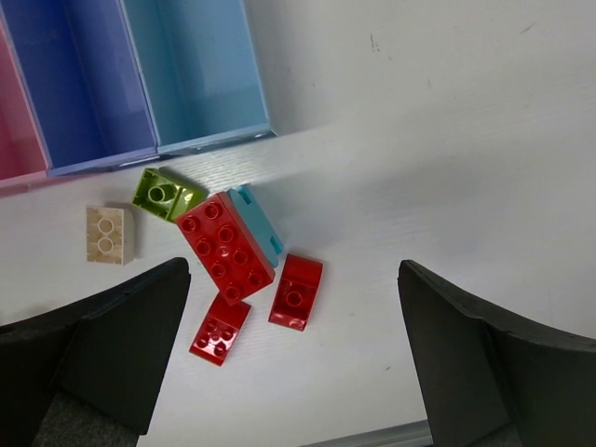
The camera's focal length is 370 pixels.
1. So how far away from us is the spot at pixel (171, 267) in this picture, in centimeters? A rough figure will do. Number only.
13
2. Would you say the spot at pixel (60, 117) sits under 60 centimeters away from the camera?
Yes.
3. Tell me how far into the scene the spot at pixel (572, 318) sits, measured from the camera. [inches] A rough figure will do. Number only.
13
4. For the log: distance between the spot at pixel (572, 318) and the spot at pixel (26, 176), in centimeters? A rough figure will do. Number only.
44
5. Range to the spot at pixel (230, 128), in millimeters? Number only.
298
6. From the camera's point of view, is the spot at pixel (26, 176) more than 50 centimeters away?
No.
